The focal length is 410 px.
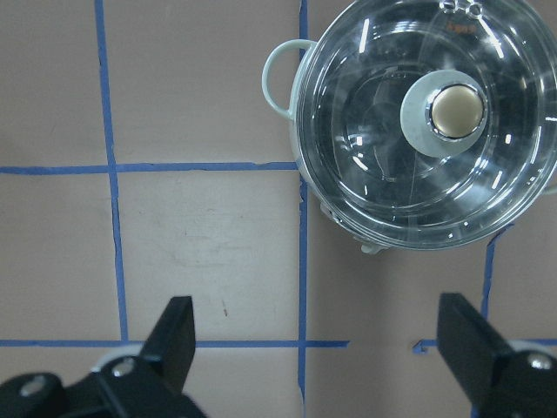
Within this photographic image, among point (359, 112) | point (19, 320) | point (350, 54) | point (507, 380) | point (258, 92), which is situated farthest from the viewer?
point (19, 320)

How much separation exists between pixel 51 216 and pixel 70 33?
22.5cm

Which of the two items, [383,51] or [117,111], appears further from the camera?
[117,111]

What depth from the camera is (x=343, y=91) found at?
0.382 meters

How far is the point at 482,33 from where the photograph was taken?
0.362 meters

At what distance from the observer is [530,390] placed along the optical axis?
8.8 centimetres

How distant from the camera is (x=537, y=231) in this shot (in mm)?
516

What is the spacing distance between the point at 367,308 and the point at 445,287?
10.4 cm

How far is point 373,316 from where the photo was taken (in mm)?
539

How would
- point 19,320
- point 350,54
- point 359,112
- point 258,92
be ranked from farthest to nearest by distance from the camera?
point 19,320 → point 258,92 → point 359,112 → point 350,54

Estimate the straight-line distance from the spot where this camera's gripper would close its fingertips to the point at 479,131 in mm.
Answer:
230

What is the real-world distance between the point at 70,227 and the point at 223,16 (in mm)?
325

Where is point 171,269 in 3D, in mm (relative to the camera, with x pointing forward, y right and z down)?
(530, -148, 81)

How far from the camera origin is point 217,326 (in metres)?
0.543

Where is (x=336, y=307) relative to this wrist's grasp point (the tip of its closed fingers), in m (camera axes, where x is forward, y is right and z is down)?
(0.378, 0.055, 0.094)

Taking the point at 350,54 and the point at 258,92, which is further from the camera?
the point at 258,92

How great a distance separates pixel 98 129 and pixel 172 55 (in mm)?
129

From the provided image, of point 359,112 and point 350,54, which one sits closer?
point 350,54

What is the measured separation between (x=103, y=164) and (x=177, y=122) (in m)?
0.108

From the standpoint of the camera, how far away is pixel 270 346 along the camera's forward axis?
0.548 metres

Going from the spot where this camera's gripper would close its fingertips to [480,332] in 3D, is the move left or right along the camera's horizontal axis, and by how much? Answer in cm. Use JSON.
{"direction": "right", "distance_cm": 4.4}

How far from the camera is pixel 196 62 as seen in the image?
0.485 m

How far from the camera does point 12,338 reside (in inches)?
21.63

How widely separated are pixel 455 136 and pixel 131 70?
37.8 centimetres

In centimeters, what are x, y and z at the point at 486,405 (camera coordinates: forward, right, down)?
(8.1, 4.0, 4.0)

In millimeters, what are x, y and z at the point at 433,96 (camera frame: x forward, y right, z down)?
(309, 112, -84)

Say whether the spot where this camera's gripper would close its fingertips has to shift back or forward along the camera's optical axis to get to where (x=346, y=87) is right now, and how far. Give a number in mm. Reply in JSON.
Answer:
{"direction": "forward", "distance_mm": 222}
